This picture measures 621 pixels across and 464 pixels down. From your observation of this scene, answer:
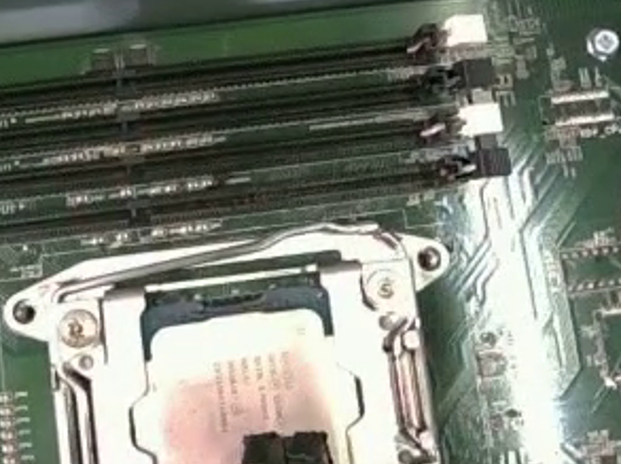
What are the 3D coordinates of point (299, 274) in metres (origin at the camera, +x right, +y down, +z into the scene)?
(-0.003, 0.009, 0.195)

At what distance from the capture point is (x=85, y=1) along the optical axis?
0.180m

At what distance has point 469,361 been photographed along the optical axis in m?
0.205

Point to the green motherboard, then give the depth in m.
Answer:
(619,293), 0.210 m

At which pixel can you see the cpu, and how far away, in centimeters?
(227, 384), 18.9 centimeters

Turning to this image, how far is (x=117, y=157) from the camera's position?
0.194 metres

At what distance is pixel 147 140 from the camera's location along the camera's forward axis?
0.195 m

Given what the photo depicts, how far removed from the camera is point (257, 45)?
0.200 m

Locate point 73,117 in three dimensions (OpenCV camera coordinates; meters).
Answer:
(-0.056, -0.027, 0.193)

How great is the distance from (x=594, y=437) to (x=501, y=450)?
0.022 meters

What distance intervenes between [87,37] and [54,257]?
0.053 meters

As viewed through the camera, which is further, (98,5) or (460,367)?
(460,367)

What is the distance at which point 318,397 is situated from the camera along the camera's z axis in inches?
7.54

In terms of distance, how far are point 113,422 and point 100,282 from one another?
3.1 cm

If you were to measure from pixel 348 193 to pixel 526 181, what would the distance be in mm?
44

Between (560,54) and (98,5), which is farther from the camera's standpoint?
(560,54)

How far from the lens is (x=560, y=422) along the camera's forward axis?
0.207 m

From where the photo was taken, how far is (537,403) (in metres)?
0.206
